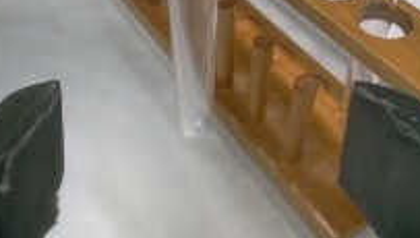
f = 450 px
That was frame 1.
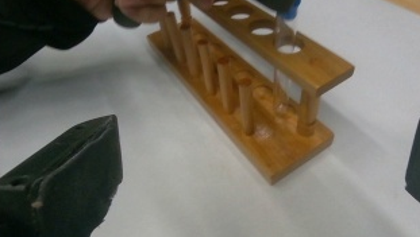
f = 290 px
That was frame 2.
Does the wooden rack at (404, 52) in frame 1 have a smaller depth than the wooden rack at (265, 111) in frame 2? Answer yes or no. yes
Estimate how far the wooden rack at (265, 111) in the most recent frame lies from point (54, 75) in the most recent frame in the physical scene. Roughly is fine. ~25 centimeters
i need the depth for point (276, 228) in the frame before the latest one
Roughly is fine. ~23 centimeters
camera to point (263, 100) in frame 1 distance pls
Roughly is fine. ~24 centimeters
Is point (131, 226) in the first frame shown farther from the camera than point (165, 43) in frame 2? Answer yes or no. no
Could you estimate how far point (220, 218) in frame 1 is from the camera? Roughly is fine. ~23 centimeters
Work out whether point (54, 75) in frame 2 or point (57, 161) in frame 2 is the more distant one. point (54, 75) in frame 2
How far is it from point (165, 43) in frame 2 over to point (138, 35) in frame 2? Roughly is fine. ~8 centimeters
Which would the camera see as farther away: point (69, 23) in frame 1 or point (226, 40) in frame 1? point (69, 23) in frame 1
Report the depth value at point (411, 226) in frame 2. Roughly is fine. ~19 centimeters
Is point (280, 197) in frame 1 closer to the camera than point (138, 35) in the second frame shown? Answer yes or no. yes
